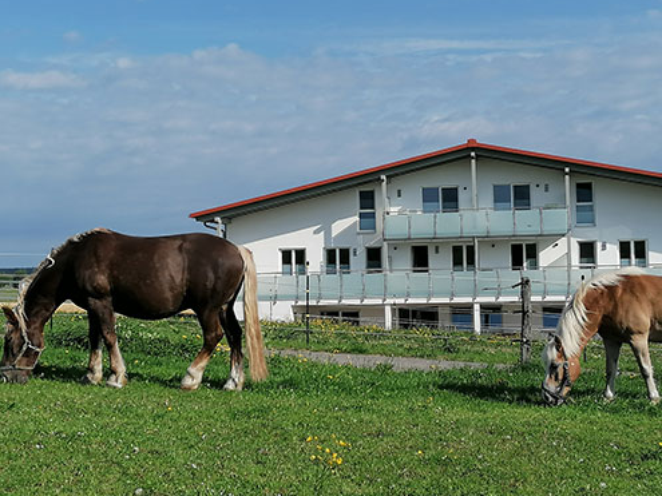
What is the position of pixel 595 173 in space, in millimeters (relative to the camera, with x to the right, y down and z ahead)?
(12525, -3540, 36694)

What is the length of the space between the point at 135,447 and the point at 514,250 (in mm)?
32327

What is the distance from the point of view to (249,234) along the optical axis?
135 ft

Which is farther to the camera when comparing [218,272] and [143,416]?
[218,272]

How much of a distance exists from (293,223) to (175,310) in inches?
1103

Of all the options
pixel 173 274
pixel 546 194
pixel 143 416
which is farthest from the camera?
pixel 546 194

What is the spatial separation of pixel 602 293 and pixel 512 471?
5476mm

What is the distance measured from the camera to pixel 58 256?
13.0 meters

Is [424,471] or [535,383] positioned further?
[535,383]

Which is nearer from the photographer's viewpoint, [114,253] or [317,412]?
[317,412]

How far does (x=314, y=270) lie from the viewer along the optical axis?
131 ft

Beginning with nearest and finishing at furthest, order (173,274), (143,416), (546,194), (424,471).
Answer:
(424,471)
(143,416)
(173,274)
(546,194)

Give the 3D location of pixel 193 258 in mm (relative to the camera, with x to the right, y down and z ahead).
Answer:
(-2191, 169, 12625)

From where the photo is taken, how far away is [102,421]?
9422mm

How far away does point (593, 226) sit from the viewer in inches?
1482

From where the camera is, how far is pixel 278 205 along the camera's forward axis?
133 ft

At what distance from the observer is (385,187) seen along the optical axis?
39.3 m

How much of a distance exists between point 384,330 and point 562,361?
1612 cm

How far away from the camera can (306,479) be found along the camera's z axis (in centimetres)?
727

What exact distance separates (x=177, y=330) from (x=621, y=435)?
15.2 meters

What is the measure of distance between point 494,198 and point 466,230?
9.31 feet

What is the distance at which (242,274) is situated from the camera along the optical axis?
1274 cm

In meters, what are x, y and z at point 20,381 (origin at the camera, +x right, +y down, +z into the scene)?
(-4.78, 2.06, 12.37)
